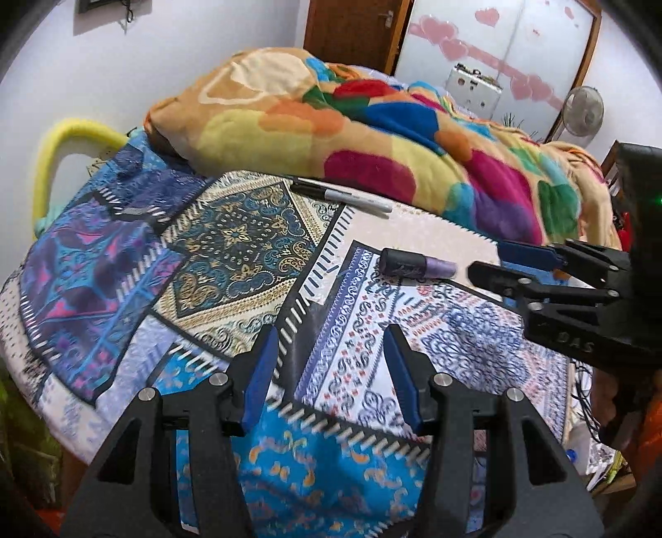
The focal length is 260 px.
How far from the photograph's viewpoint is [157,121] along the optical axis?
0.368 metres

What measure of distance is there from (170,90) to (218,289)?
1.339 metres

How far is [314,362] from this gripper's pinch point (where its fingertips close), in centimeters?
7.6

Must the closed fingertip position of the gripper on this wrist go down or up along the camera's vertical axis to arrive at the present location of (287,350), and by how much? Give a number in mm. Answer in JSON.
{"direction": "down", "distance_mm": 33}

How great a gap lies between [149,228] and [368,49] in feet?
8.488

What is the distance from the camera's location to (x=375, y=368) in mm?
196

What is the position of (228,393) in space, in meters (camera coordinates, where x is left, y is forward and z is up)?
(0.034, 0.072, -0.042)

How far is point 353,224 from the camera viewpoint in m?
0.287

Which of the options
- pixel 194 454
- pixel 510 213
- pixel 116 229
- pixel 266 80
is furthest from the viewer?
pixel 266 80

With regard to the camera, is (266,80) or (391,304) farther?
(266,80)

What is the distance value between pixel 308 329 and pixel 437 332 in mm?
121

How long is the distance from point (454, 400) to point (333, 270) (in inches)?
7.52

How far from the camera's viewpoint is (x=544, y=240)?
32.6cm

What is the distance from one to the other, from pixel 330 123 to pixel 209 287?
11.63 inches

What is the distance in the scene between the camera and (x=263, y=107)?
0.365m

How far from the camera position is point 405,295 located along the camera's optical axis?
0.242m

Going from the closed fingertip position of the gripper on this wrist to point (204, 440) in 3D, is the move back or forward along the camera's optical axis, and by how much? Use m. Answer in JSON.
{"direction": "back", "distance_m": 0.080}

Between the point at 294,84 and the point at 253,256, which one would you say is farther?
the point at 294,84

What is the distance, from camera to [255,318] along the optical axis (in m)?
0.209

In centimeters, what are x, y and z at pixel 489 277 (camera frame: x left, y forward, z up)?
(-10.3, 14.3, -0.7)

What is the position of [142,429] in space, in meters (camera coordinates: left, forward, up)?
(0.056, 0.047, -0.048)

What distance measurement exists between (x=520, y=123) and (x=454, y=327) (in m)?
2.222

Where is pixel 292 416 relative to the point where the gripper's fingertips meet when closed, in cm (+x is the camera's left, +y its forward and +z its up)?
(2.9, 3.4, -7.7)

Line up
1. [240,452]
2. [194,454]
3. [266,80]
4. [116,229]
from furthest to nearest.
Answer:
[266,80] > [116,229] > [240,452] > [194,454]

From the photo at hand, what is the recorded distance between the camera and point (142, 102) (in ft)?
2.407

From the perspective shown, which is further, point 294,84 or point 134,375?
point 294,84

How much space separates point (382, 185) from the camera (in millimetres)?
355
